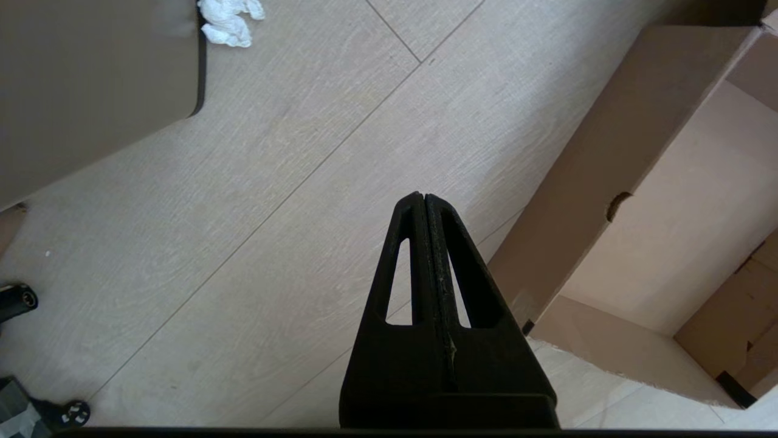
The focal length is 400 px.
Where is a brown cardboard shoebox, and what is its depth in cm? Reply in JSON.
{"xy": [633, 265], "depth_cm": 52.2}
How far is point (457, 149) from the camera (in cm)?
43.9
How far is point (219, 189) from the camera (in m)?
0.440
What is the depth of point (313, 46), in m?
0.385
